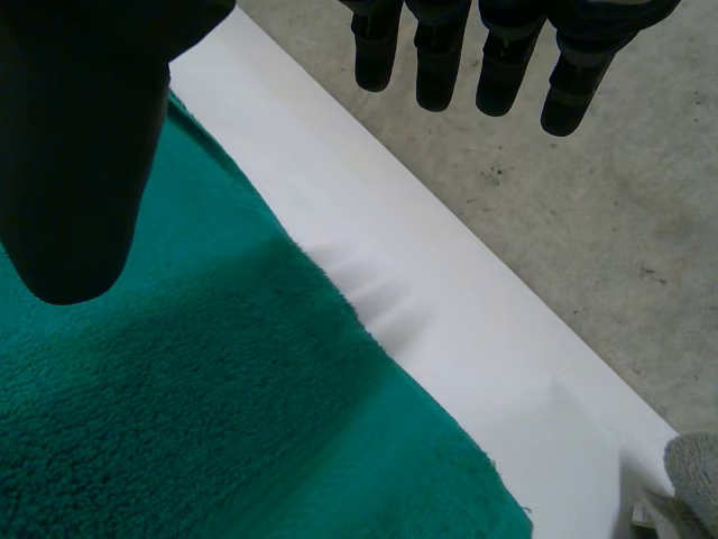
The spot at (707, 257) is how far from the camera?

46.3 cm

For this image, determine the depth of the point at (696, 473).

28.0 cm

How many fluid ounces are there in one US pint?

16 US fluid ounces

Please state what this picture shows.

The picture shows black robotic fingers above a white surface partly covered by a green cloth, with a speckled grey floor beyond its edge.

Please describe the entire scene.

A green, fluffy cloth lies over a white surface whose straight edge runs diagonally across the view. Black robotic fingers extend into the frame from the top, and a larger black rounded part appears at the upper left. A speckled grey floor is visible at the upper right, and a partly visible grey, textured object is at the lower right edge.

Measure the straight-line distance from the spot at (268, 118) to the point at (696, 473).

42.8 cm

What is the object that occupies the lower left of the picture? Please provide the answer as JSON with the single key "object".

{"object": "green cloth"}

